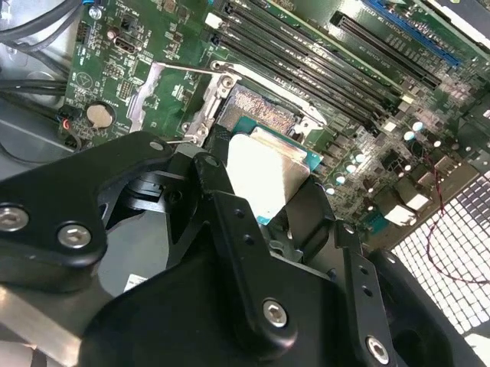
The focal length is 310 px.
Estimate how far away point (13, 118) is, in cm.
25.1
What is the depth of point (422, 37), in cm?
19.7
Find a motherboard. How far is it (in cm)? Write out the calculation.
Position in the image: (364, 83)
Endpoints: (81, 22), (456, 134)
Span in the image = √((456 − 81)² + (134 − 22)²) = 391 px
Real span ≈ 29.9 cm
Distance = focal length × real span / span in the image = 310 × 29.9 / 391 = 23.7 cm
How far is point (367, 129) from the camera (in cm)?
23.5
